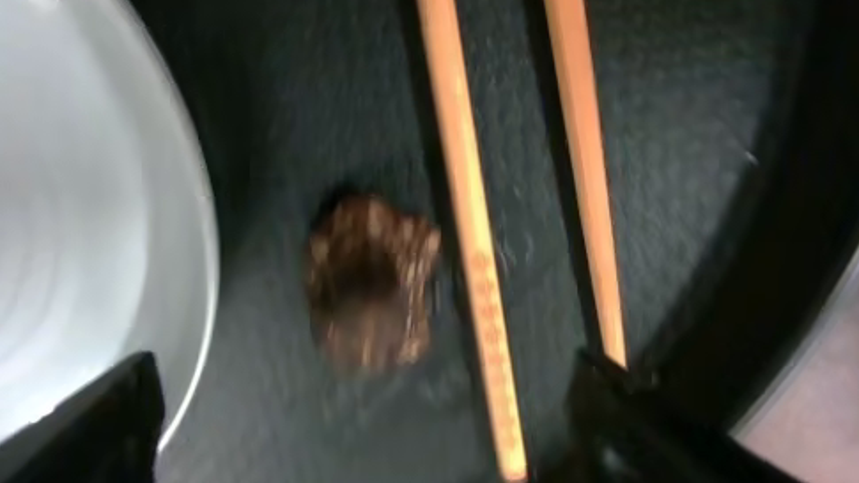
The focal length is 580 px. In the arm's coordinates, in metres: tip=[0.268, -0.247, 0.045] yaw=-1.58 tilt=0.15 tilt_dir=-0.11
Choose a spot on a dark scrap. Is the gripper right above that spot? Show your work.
Dark scrap: at (372, 285)
Spot straight below the gripper: (363, 260)
Offset right in the picture ≈ 0.002 m
Offset up in the picture ≈ -0.006 m
Picture right, in the arm's axes = (cos(yaw), sin(yaw)) = (cos(-1.58), sin(-1.58)) = (-0.009, -1.000)
Picture up, in the arm's axes = (-sin(yaw), cos(yaw)) = (1.000, -0.009)
Move = offset right * picture right + offset up * picture up = 0.002 * (-0.009, -1.000) + (-0.006) * (1.000, -0.009) = (-0.006, -0.002) m
Target = tip + move = (0.268, -0.247) + (-0.006, -0.002) = (0.262, -0.249) m
Length of the move = sqrt((-0.006)^2 + (-0.002)^2) = 0.006 m
Lined up (within 0.02 m)? 0.006 < 0.02, so yes
